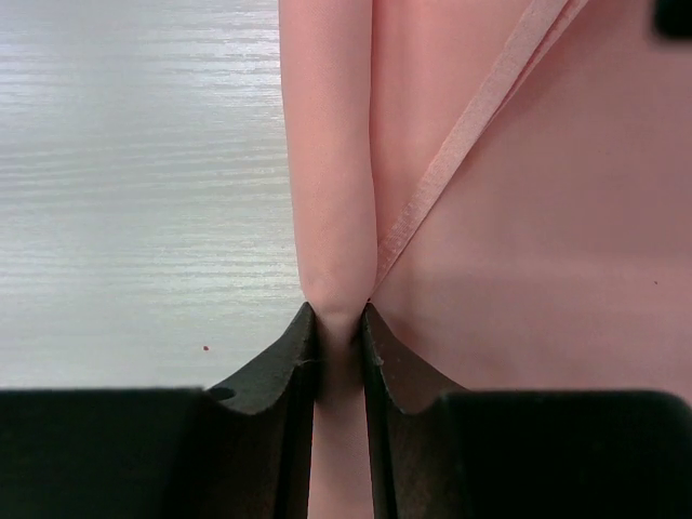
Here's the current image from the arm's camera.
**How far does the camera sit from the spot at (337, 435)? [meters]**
0.157 meters

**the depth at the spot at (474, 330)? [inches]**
5.9 inches

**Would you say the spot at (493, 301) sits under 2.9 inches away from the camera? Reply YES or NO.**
NO

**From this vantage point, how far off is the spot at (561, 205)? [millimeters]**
141 millimeters

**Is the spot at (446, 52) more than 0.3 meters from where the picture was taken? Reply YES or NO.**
NO

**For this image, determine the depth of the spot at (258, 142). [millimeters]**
147 millimeters

